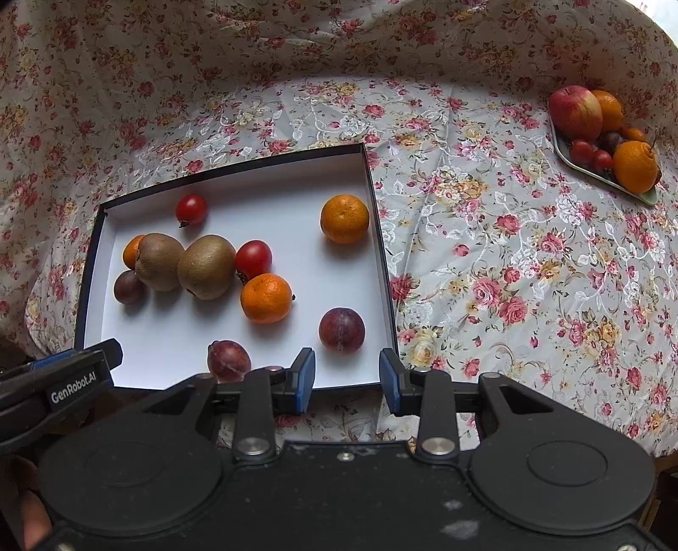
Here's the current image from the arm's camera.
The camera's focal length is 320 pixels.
nearest pick (the point at (x=326, y=296), the point at (x=318, y=60)): the point at (x=326, y=296)
the point at (x=155, y=175) depth (from camera): 0.335 metres
shallower of the point at (x=584, y=283) and the point at (x=223, y=55): the point at (x=584, y=283)
the point at (x=326, y=296) ↔ the point at (x=223, y=55) distance: 0.390 metres
the point at (x=406, y=394) distance from viewpoint: 0.090 metres
Distance (the point at (x=318, y=60), the point at (x=406, y=394)): 0.448 metres
est. distance the point at (x=155, y=175) to the point at (x=202, y=37): 0.221 metres
the point at (x=202, y=37) distance from lens: 0.321 metres
